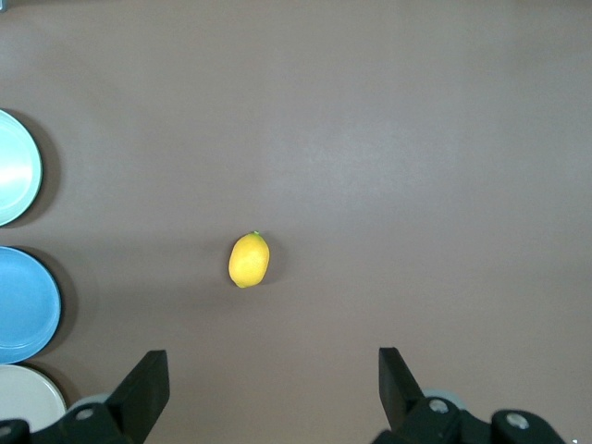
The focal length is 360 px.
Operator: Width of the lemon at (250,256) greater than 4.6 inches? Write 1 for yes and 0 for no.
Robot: 0
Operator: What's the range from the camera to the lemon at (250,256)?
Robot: 22.0 inches
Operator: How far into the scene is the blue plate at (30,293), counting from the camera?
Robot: 23.5 inches
